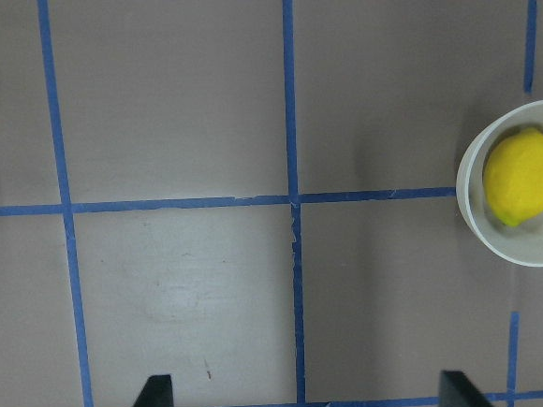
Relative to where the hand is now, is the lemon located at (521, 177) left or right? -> The lemon located at (521, 177)? right.
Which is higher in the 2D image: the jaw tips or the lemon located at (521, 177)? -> In the 2D image, the lemon located at (521, 177) appears higher than the jaw tips.
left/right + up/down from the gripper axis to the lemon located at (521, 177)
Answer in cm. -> The gripper should go 21.8 cm right and 7.5 cm up.
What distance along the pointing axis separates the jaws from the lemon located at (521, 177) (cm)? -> Looks like 25.0 cm.
